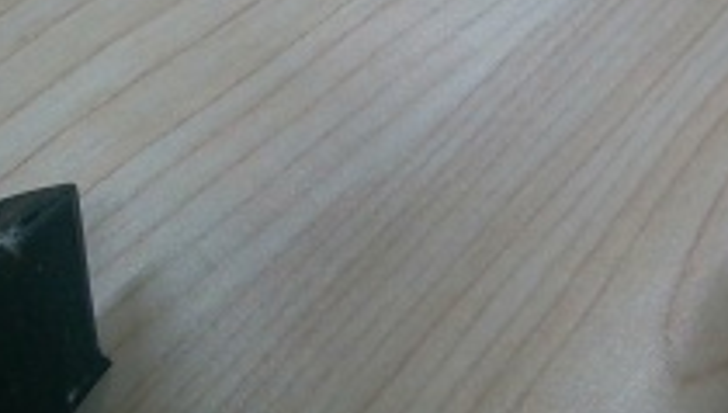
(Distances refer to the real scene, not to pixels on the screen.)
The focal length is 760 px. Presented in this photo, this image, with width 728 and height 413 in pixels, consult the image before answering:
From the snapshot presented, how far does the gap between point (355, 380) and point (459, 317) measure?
0.016 m

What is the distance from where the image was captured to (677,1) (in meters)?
0.118

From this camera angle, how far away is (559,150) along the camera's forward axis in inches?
4.25

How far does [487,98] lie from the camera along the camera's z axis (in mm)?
112

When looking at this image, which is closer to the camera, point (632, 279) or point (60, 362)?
point (60, 362)

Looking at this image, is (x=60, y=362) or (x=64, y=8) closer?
(x=60, y=362)

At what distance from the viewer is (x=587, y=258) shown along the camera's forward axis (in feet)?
0.332

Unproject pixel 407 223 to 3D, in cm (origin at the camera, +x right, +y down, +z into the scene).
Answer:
(0.6, 0.2, 10.4)

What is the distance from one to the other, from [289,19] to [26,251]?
5.9cm

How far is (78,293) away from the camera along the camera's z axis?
83 mm

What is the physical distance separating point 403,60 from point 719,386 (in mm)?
63

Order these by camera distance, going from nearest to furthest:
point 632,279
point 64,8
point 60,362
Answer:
point 60,362
point 632,279
point 64,8

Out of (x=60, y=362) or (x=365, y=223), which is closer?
(x=60, y=362)

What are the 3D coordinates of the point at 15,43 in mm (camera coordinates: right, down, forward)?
(-54, -25, 118)

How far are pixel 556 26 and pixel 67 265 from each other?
7.9cm

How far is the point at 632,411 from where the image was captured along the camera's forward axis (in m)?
0.093

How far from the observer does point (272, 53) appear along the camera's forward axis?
0.116 metres

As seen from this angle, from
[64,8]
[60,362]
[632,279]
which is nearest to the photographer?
[60,362]

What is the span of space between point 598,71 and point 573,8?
0.039ft

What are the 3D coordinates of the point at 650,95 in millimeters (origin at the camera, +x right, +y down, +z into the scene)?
(43, -17, 111)

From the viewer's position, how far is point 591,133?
4.29 inches

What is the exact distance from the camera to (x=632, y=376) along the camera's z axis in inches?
3.74
